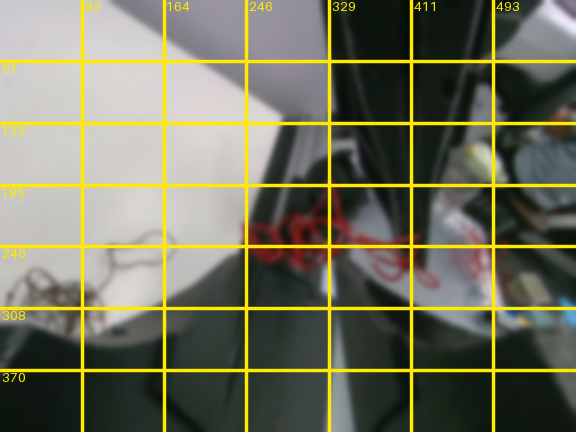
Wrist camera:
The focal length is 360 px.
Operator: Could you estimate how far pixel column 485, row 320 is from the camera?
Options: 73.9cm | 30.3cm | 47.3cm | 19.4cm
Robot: 73.9cm
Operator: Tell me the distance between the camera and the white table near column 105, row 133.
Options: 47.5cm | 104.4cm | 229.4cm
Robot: 47.5cm
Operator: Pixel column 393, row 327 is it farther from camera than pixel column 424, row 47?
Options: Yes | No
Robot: No
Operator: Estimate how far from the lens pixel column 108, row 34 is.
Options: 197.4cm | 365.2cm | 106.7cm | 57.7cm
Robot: 57.7cm
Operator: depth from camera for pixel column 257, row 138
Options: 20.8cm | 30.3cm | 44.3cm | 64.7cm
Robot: 64.7cm
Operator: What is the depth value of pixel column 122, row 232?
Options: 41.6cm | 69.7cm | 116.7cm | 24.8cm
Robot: 41.6cm
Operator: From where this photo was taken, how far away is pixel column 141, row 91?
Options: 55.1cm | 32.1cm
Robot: 55.1cm
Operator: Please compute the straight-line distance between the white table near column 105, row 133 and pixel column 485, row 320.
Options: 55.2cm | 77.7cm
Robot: 77.7cm
